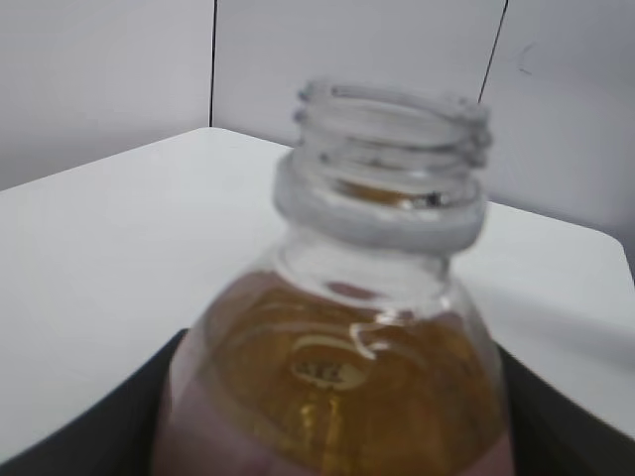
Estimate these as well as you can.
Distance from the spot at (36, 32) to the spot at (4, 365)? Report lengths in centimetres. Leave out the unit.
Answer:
32.2
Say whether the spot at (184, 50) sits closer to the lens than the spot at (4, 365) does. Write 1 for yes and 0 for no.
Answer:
0
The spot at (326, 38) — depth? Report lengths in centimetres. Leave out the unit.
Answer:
57.4
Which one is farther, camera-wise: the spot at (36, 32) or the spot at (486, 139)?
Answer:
spot at (486, 139)
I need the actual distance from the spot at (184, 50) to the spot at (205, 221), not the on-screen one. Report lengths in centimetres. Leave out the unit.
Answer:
28.5
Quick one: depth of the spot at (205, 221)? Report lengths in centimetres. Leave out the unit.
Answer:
41.7
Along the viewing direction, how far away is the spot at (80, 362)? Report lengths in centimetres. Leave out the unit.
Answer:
26.2
